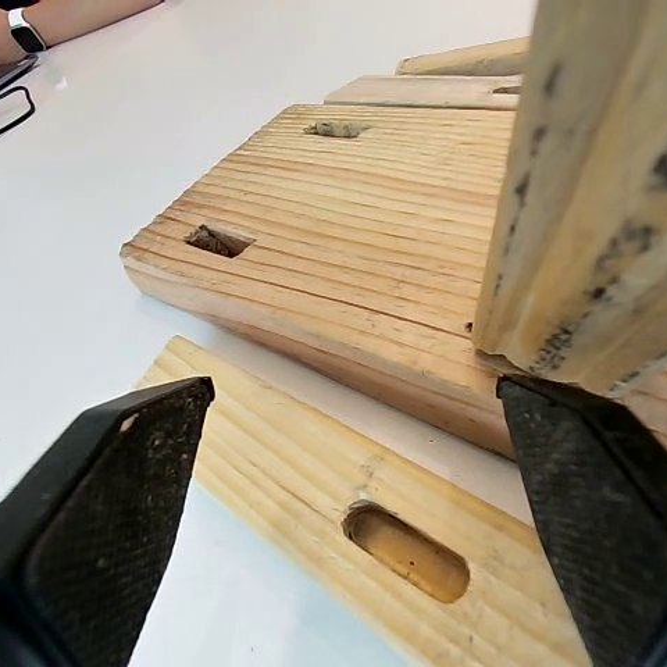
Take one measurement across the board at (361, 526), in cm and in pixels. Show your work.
Actual size ~ 3.5 cm
Edges: (327, 588), (400, 457)
Size in pixels = sqrt((400 - 327)**2 + (588 - 457)**2) = 150 px
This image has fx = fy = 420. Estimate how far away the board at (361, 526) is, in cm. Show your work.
Depth = focal length * actual size / size in pixels = 420 * 3.5 / 150 = 9.8 cm
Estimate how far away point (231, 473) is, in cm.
12.1
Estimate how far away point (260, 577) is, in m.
0.121
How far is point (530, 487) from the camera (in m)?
0.080
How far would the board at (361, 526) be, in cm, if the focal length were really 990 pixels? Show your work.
Depth = focal length * actual size / size in pixels = 990 * 3.5 / 150 = 23.1 cm
